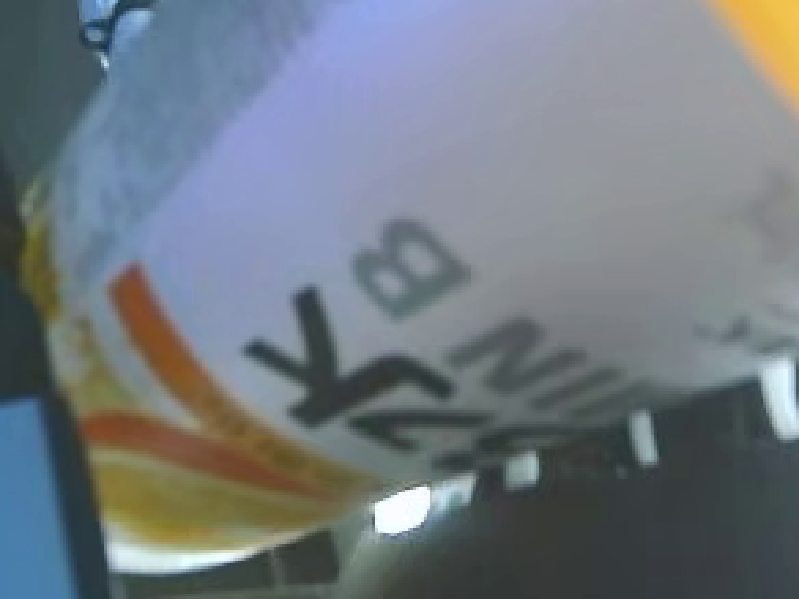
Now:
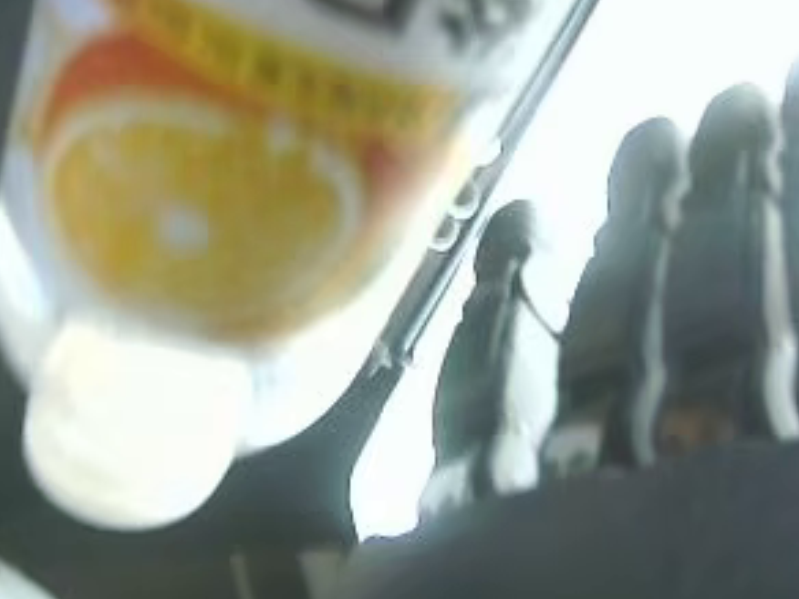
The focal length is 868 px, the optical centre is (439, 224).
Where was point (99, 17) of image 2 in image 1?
moved
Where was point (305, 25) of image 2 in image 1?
moved
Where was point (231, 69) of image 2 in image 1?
moved
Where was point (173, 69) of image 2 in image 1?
moved
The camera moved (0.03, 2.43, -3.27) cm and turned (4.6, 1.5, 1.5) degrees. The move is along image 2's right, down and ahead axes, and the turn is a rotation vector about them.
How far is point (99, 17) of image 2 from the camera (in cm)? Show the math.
Match in image 1: it moved, so can't triangulate
Depth ≈ 9.3 cm
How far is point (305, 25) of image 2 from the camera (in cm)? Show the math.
Match in image 1: it moved, so can't triangulate
Depth ≈ 8.8 cm
